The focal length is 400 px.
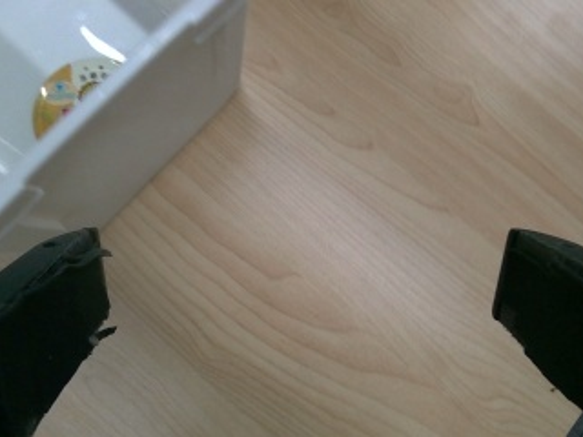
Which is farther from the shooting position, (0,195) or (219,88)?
(219,88)

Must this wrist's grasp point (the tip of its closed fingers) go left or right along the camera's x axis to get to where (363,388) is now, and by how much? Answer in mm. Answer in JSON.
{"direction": "right", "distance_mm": 42}

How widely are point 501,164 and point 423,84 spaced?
0.075 m

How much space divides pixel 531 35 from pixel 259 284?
0.254 metres

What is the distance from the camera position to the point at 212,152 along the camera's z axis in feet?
0.809

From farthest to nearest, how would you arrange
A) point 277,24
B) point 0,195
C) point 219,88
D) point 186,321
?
1. point 277,24
2. point 186,321
3. point 219,88
4. point 0,195

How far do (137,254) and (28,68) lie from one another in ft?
0.441

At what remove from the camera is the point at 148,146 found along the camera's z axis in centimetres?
18.7

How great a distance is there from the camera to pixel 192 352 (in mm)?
234

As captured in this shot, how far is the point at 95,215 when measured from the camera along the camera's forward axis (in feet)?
0.660

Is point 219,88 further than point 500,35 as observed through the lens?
No

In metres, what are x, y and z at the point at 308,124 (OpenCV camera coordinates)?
(0.011, -0.061, 0.257)

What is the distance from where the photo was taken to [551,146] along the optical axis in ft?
0.910

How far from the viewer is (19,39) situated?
9.25 inches

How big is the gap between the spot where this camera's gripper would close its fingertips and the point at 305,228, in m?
0.137

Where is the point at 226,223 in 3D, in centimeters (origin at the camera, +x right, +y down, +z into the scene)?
(-4.0, 0.3, 24.4)

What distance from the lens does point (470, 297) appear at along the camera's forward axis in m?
0.260

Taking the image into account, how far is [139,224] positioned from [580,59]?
12.58 inches

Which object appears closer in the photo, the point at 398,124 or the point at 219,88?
the point at 219,88

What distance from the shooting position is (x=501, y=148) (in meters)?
0.273

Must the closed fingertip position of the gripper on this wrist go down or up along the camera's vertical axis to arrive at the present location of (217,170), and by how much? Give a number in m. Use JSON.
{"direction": "up", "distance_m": 0.037}

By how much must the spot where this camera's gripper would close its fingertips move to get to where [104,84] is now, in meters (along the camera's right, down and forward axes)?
(-0.058, -0.047, 0.004)

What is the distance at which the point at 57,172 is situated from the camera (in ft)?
0.411

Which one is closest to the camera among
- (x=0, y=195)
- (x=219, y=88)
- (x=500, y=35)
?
(x=0, y=195)

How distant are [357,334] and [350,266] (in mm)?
42

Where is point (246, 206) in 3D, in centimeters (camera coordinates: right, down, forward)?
(-2.8, -0.7, 24.6)

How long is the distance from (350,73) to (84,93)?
0.164 m
